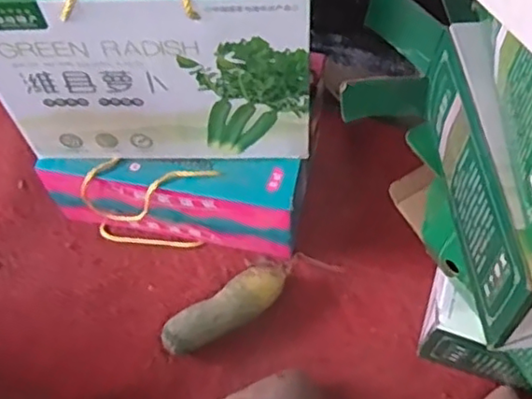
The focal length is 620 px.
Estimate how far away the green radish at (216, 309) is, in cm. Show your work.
Opposite edges: (163, 349), (287, 269)
True span: about 19.2 cm
Apparent span = sqrt((287 - 163)^2 + (349 - 269)^2) = 148 px
Depth = focal length * true span / apparent span = 620 * 19.2 / 148 = 80.4 cm
